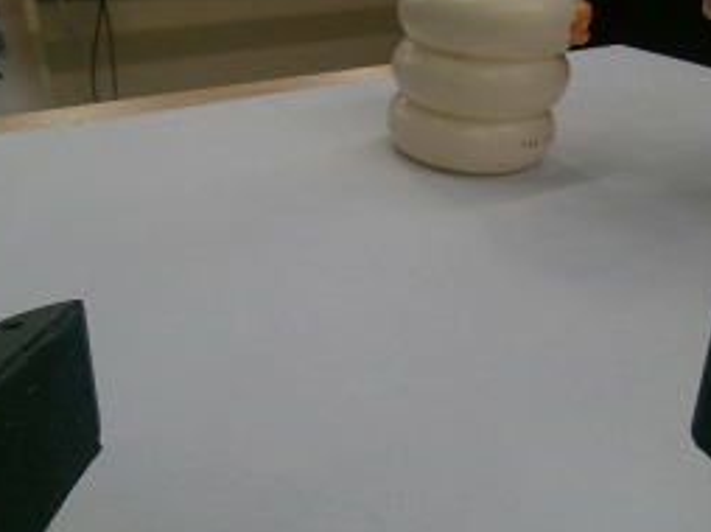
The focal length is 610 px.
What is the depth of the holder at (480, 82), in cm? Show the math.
True size ≈ 9.9 cm
Edges: (392, 63), (568, 80)
Apparent size = √((568 - 392)² + (80 - 63)²) = 177 px
Distance = focal length × true size / apparent size = 610 × 9.9 / 177 = 34.1 cm
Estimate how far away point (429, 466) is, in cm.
18.1
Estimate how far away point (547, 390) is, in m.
0.210
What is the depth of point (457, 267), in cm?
27.4
